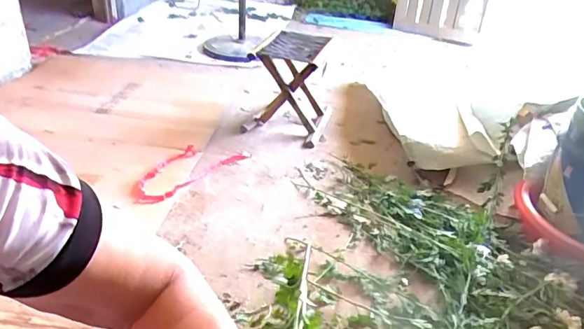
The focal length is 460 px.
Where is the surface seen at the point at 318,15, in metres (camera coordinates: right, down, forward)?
(0.137, -0.754, 2.349)

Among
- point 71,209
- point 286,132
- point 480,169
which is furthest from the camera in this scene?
point 286,132

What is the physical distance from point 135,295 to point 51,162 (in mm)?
107

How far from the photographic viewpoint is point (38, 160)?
0.883 ft

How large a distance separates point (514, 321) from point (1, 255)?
3.185 ft

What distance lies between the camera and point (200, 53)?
96.33 inches

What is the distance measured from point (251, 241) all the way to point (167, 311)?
886 millimetres

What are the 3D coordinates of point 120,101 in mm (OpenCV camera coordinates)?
(-700, -259, 1897)

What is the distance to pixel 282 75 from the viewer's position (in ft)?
5.529

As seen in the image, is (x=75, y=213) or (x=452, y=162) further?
(x=452, y=162)

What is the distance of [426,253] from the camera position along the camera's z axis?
3.668 feet

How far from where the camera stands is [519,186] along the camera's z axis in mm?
1175

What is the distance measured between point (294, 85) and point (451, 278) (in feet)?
2.783

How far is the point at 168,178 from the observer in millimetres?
1378

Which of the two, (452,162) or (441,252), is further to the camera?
(452,162)

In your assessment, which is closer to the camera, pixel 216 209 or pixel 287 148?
pixel 216 209

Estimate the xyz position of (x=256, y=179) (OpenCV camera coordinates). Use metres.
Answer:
(-0.107, 0.046, 1.408)

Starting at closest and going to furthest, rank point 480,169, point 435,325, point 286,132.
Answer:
point 435,325 < point 480,169 < point 286,132

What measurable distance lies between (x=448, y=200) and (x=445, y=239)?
5.56 inches

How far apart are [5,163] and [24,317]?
34.07 inches

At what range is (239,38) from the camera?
8.151 ft

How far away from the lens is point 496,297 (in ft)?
3.300

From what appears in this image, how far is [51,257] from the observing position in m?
0.263
